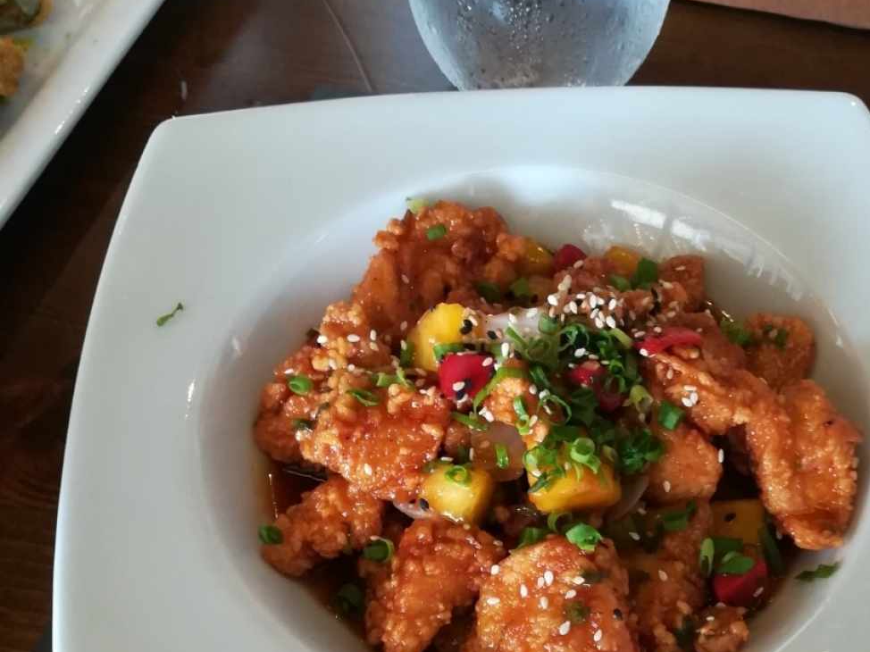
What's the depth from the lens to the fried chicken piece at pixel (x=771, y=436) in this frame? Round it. 36 centimetres.
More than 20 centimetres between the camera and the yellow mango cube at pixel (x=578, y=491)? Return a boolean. True
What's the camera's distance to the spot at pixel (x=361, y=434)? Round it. 36 centimetres.
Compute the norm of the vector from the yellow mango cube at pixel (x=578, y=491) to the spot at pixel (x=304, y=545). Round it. 7 centimetres.
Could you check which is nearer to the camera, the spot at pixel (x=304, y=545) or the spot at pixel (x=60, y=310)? The spot at pixel (x=304, y=545).
